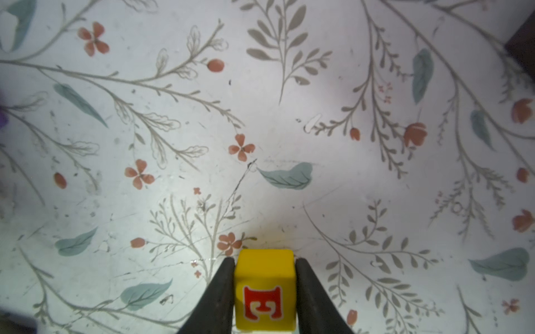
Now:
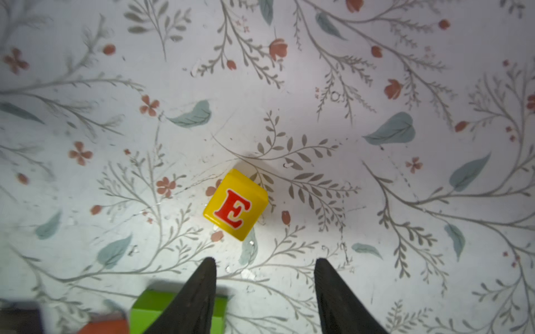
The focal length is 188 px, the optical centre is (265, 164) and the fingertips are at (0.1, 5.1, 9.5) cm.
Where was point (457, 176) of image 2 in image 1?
out of view
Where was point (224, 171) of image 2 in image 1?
[301, 247]
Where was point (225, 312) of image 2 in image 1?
out of view
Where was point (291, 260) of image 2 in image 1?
out of view
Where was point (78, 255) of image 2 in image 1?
[100, 284]
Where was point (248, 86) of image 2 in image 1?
[365, 164]
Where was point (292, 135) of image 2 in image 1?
[393, 234]
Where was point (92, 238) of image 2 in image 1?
[123, 272]
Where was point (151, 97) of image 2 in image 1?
[247, 139]
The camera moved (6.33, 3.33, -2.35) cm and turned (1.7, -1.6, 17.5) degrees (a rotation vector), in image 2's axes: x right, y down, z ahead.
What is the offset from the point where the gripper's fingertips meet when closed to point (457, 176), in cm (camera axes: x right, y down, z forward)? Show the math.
In image 1: out of view, so can't triangulate
Depth by eye ~ 12.9 cm
Right of the camera = (x - centre x) * depth / focal length = (457 - 265) * 12.9 / 188 = 13.2 cm
Down from the camera = (y - centre y) * depth / focal length = (176 - 164) * 12.9 / 188 = 0.8 cm
From the fingertips = (right, down, depth) - fingertips = (13.2, 0.8, 12.9) - (0.1, 5.1, 9.5) = (13.1, -4.3, 3.4) cm
Would closing now pinch that exact spot? no
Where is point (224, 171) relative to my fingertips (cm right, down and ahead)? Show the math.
In image 1: (301, 247)
Lens distortion: small
Corrected for the turn = (301, 247) rotated by (-1.7, 1.6, -17.5) degrees = (332, 238)
Shift in x = 332 - 224 = 108 px
Pixels from centre = 332 - 265 = 67 px
Depth = (focal length * move right - pixels from centre * move ahead) / shift = (188 * 6.33 - 67 * (-2.35)) / 108 = (1190.04 - (-157.45)) / 108 = 1347.49 / 108 = 12.5 cm
Right of the camera = (x - centre x) * depth / focal length = (224 - 265) * 12.5 / 188 = -2.7 cm
Down from the camera = (y - centre y) * depth / focal length = (171 - 164) * 12.5 / 188 = 0.5 cm
From the fingertips = (right, down, depth) - fingertips = (-2.7, 0.5, 12.5) - (0.1, 5.1, 9.5) = (-2.8, -4.6, 3.0) cm
Would closing now pinch that exact spot? no
